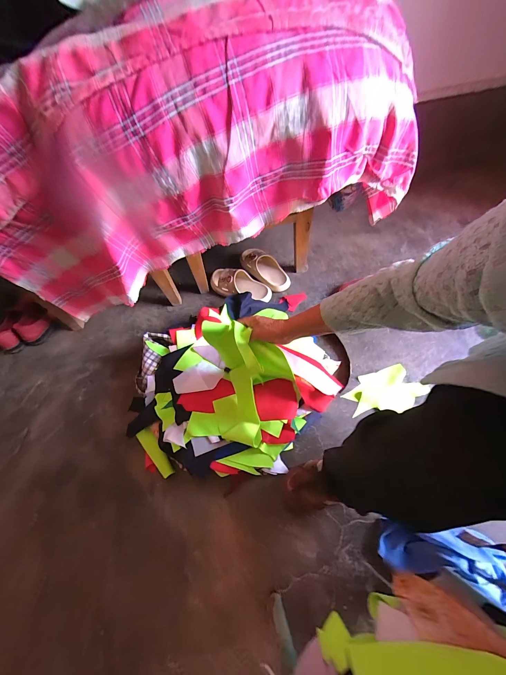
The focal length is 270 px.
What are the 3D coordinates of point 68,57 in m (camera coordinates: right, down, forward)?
(-0.280, -0.425, 0.409)

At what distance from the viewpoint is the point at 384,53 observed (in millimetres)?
454

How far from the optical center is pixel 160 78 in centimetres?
40.1

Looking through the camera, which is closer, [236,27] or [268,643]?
[236,27]

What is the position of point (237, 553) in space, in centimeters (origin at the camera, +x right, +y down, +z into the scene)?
(-3.5, 47.4, 59.0)

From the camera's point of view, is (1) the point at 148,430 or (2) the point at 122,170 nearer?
(2) the point at 122,170

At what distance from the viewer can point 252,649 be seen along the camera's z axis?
0.513m

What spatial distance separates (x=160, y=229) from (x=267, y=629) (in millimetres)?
834

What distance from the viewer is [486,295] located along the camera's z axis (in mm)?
206

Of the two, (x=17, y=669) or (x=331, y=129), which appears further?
(x=17, y=669)

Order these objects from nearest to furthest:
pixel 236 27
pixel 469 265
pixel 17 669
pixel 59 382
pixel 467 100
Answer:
pixel 469 265
pixel 236 27
pixel 17 669
pixel 59 382
pixel 467 100

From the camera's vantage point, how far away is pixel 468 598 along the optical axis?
0.243 m

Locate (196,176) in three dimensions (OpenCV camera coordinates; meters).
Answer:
(-0.105, -0.297, 0.495)

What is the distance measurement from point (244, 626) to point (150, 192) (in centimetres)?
86.1

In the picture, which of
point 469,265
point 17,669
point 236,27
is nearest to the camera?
point 469,265

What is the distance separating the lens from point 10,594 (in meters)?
0.574

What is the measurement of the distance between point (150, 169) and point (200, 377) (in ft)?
1.507

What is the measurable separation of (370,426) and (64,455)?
2.471ft

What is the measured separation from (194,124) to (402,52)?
40.7 centimetres

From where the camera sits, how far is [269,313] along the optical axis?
2.602 feet

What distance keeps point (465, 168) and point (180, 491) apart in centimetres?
152.1

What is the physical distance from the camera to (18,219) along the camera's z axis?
569mm

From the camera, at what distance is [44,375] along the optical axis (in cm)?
82.5
